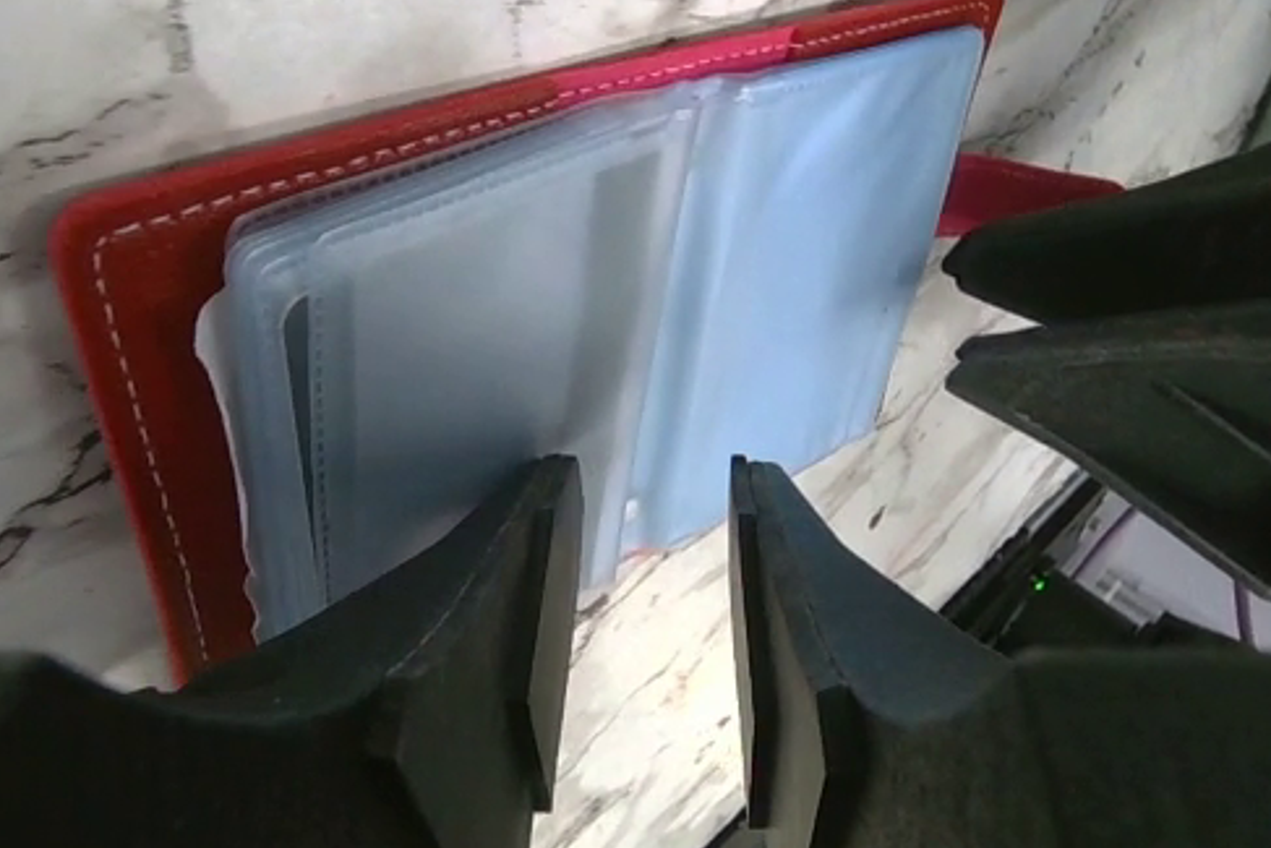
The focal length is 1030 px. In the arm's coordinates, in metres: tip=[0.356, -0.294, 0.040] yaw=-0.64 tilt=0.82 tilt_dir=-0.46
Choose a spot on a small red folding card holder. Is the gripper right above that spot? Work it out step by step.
Small red folding card holder: pixel (134, 246)
Where the gripper would land: (586, 432)
Gap right in the picture ≈ -0.047 m
Gap up in the picture ≈ 0.058 m
Picture right, in the arm's axes = (cos(yaw), sin(yaw)) = (cos(-0.64), sin(-0.64)) = (0.802, -0.597)
Picture up, in the arm's axes = (-sin(yaw), cos(yaw)) = (0.597, 0.802)
Move = gap right · picture right + gap up · picture up = -0.047 · (0.802, -0.597) + 0.058 · (0.597, 0.802) = (-0.003, 0.075) m
New position = tip + move = (0.356, -0.294) + (-0.003, 0.075) = (0.353, -0.219) m
Distance to move = √((-0.003)² + 0.075²) = 0.075 m
Lined up (within 0.02 m)? 0.075 ≥ 0.02, so no
